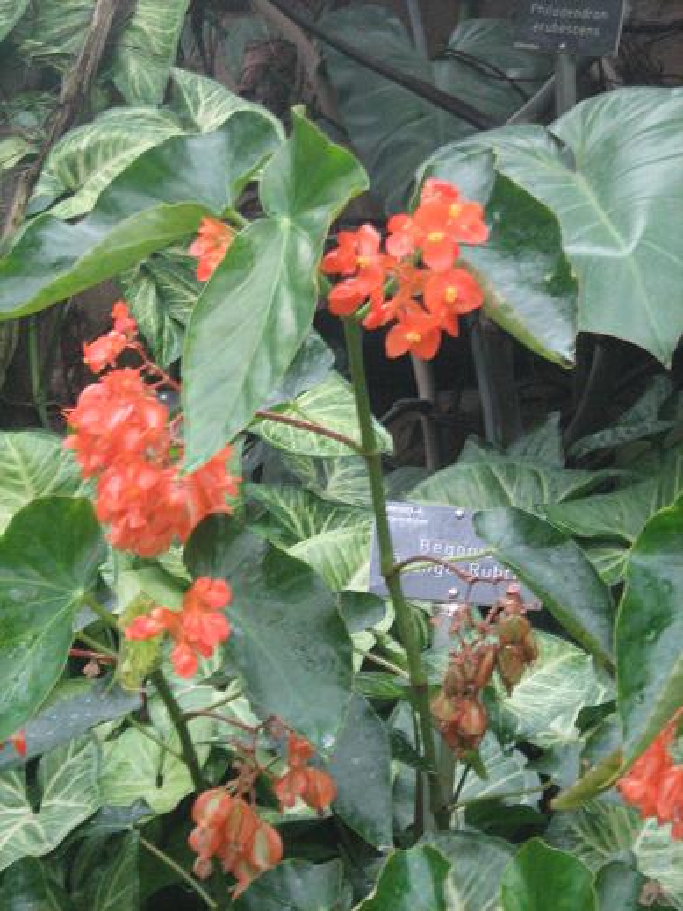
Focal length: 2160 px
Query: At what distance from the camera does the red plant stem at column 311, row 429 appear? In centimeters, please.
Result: I'd say 112.1 centimetres.
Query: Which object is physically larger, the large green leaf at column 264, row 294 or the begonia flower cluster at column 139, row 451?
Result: Larger one: the large green leaf.
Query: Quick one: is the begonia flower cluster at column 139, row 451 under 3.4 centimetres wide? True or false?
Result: false
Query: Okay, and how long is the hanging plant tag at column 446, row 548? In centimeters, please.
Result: I'd put the hanging plant tag at column 446, row 548 at 11.6 centimetres.
